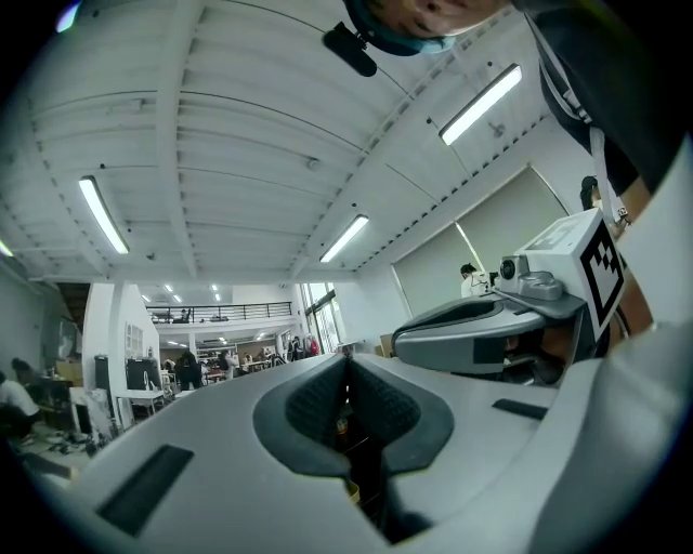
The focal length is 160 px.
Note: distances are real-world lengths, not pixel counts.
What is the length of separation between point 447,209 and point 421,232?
68.6cm

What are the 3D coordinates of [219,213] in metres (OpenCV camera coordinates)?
(-1.677, -0.788, 1.748)

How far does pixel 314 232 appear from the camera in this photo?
2.689 meters

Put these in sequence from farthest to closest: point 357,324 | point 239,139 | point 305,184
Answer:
1. point 357,324
2. point 305,184
3. point 239,139

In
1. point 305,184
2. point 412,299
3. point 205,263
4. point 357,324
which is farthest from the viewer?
point 357,324

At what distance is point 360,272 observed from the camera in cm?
436.4

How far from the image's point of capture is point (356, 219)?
2.296m

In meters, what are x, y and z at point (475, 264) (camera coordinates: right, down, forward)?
(2.369, -0.164, 2.539)

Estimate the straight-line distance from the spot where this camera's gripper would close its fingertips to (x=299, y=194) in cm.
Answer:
220.0

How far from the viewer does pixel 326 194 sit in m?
2.052

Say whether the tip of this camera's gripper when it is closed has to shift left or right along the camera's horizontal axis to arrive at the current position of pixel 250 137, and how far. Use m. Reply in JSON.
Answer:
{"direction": "left", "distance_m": 0.894}

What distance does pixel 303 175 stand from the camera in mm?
1699

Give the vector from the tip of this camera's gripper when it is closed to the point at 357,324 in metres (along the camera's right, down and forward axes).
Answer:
(0.284, 1.314, 4.159)

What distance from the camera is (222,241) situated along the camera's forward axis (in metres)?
2.217

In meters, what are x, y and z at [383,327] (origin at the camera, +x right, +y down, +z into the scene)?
(0.901, 1.322, 3.822)

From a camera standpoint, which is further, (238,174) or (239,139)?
(238,174)

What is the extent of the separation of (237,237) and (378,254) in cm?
302.4

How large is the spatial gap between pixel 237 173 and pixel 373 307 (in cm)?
377.0

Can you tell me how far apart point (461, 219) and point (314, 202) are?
267.0 cm

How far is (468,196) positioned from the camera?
2353mm

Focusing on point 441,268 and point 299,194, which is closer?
point 299,194

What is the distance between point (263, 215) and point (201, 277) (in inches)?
76.94

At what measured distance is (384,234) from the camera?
3349mm

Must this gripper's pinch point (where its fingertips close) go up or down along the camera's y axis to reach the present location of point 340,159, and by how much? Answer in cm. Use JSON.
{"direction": "up", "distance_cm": 134.1}

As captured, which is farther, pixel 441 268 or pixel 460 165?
pixel 441 268

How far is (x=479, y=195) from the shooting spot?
221.1cm

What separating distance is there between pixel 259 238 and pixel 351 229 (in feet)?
4.953
